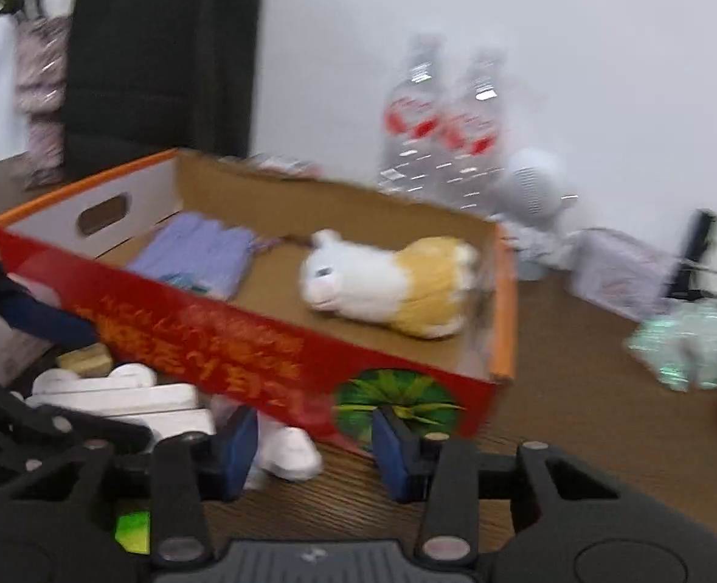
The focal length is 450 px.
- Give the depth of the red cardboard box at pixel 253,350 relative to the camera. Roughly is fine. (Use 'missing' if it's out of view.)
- ~8in
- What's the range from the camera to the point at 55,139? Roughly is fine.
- ~21in
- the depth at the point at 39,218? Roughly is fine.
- ~11in
